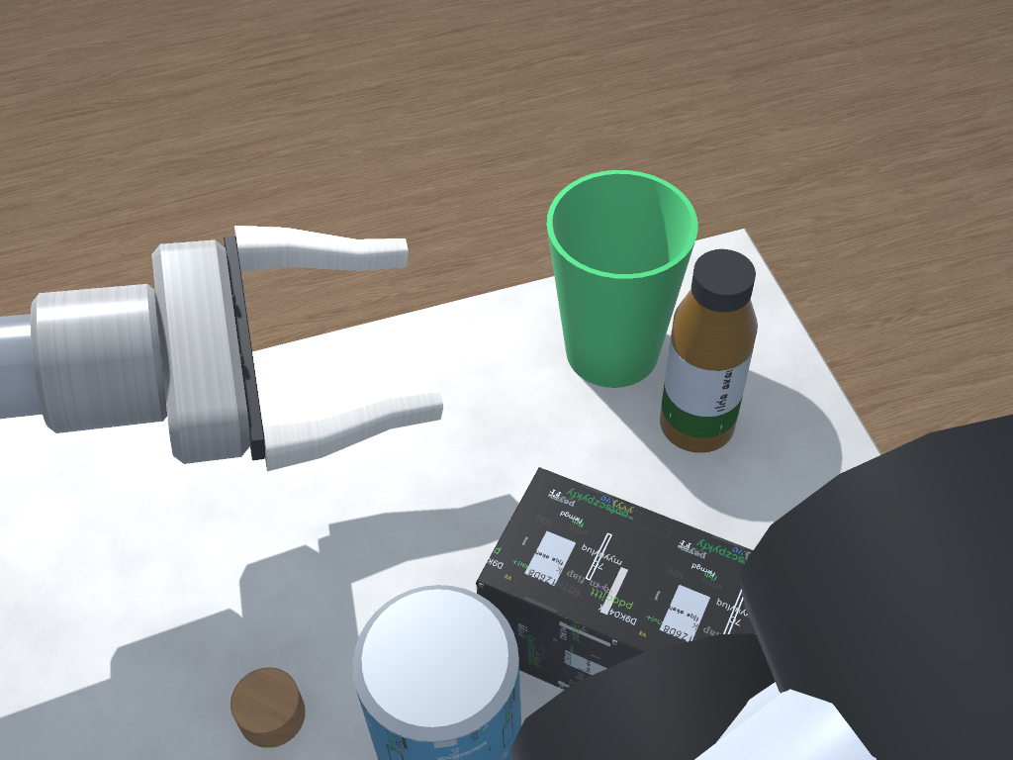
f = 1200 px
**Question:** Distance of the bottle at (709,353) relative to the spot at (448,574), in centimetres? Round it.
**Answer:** About 18 cm.

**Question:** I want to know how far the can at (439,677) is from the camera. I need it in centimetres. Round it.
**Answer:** I'd estimate 47 cm.

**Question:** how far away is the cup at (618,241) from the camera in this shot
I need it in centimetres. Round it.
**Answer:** 69 cm.

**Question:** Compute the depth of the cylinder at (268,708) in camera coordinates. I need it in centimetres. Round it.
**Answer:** Around 57 cm.

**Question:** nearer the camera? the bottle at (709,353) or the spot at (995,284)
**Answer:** The bottle at (709,353) is the nearer one.

